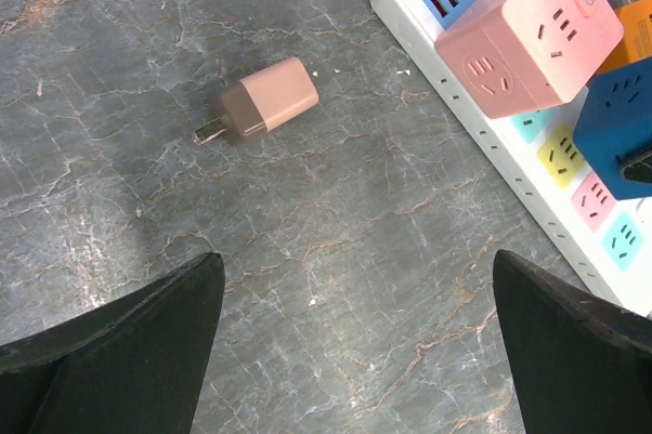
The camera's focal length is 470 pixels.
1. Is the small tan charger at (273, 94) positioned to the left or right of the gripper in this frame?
left
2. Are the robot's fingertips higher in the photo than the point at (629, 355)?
Yes
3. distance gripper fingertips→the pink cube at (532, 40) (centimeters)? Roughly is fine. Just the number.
14
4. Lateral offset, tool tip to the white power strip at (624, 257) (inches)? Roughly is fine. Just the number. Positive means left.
-7
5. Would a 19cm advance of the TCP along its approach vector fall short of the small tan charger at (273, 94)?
No
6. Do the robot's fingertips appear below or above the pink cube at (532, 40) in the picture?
Below
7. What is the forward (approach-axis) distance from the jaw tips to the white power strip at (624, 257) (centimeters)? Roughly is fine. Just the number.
10
